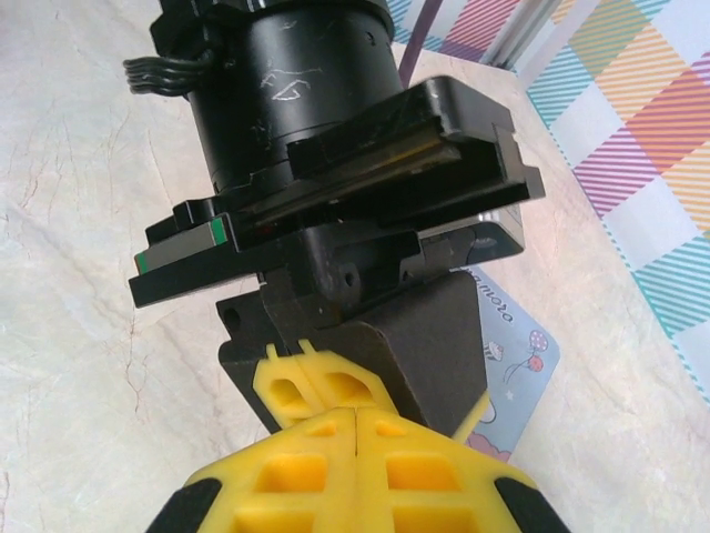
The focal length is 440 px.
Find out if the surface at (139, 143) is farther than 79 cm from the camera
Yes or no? no
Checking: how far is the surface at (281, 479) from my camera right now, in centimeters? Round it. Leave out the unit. 7
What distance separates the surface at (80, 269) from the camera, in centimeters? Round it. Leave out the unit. 30
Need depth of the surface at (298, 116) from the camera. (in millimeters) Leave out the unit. 94
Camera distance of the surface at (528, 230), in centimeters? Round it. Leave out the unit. 51
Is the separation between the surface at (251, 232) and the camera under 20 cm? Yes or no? yes
